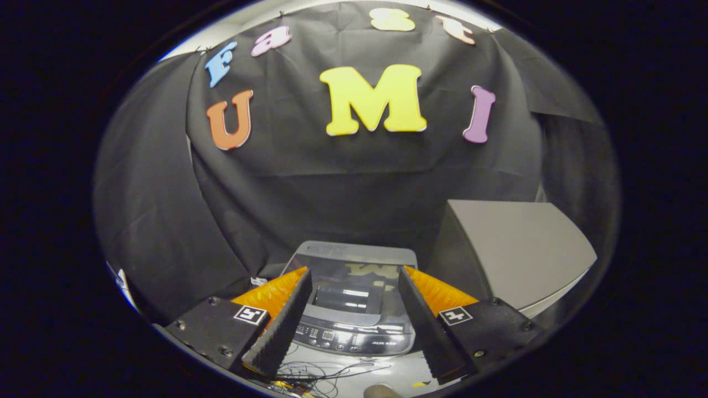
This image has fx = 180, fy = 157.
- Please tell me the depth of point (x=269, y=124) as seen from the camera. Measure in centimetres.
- 35.9 centimeters
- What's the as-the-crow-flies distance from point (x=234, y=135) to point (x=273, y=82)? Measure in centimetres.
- 19.4 centimeters
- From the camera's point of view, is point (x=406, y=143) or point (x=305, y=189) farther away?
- point (x=305, y=189)
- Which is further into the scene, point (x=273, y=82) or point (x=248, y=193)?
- point (x=248, y=193)
